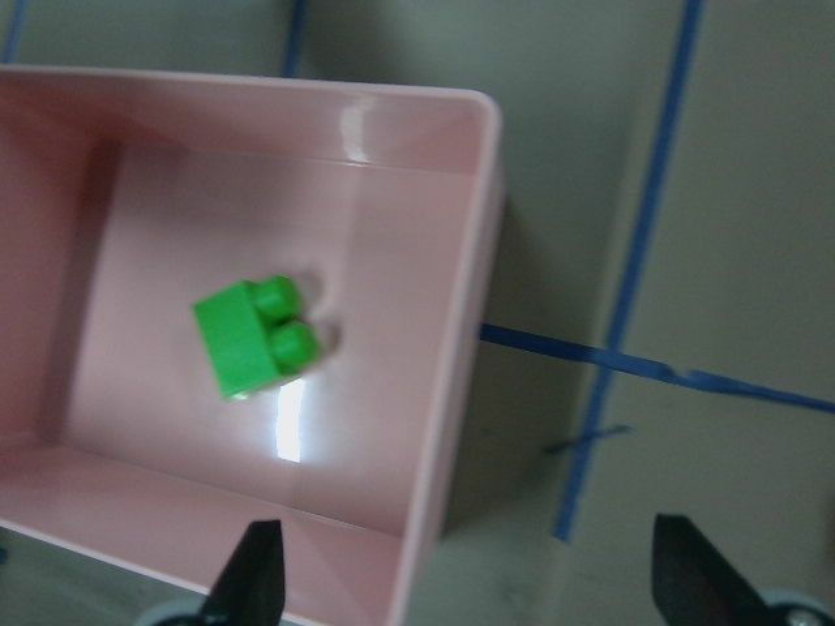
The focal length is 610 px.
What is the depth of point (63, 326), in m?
0.428
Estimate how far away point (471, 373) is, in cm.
35.4
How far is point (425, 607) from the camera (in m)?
0.355
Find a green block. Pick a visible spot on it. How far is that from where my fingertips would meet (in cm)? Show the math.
Where the fingertips would meet: pixel (464, 531), depth ≈ 16.0 cm
Green block: pixel (256, 348), depth ≈ 35.0 cm
Forward = object depth - fingertip depth = 35.0 - 16.0 = 19.0 cm
Right of the fingertips ≈ -10.6 cm
Down from the fingertips ≈ -3.7 cm
Distance = sqrt(forward^2 + right^2 + down^2) = sqrt(19.0^2 + (-10.6)^2 + (-3.7)^2) = 22.1 cm
